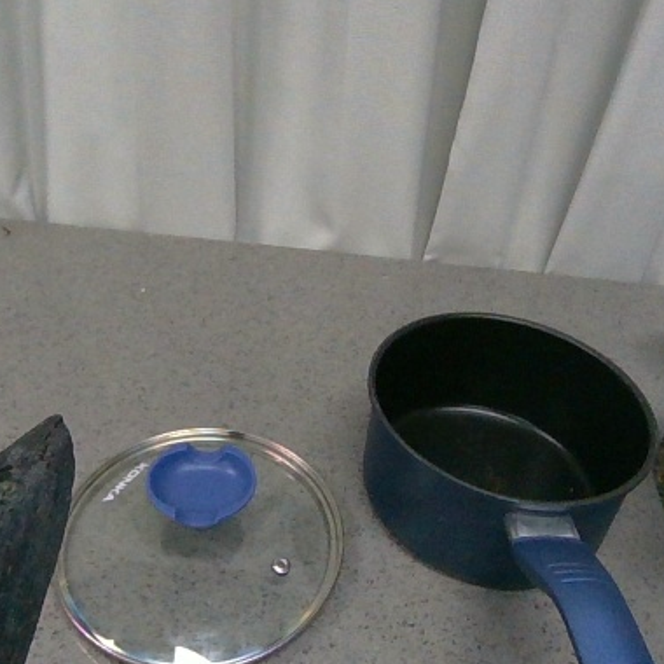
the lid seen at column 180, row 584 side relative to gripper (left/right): Left
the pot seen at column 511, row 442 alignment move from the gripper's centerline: Right 14.5 centimetres / down 26.1 centimetres
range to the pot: 49.8 centimetres
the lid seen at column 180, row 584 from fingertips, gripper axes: Left 7.4 centimetres / down 26.2 centimetres / forward 18.6 centimetres
